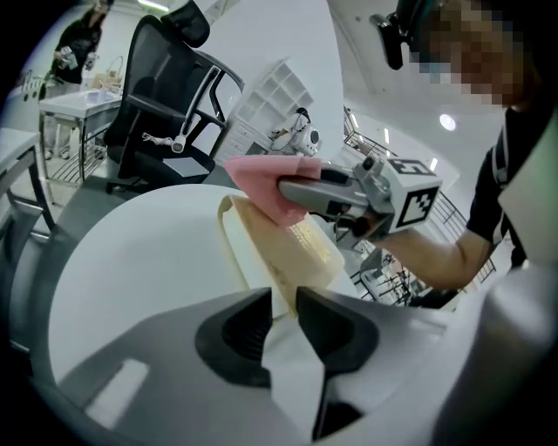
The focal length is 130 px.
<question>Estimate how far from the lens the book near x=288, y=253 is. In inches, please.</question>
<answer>The camera is 6.0 inches from the book near x=288, y=253.</answer>
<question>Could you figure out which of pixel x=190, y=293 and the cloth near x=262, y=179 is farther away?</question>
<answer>I'd go with the cloth near x=262, y=179.</answer>
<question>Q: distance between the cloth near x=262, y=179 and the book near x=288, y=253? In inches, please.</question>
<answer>Around 3.7 inches.</answer>
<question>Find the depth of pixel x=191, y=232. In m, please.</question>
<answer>Roughly 0.145 metres from the viewpoint.</answer>
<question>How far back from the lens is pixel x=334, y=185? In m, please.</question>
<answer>0.146 metres.</answer>
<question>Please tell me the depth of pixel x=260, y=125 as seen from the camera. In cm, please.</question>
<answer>Roughly 204.9 centimetres.</answer>
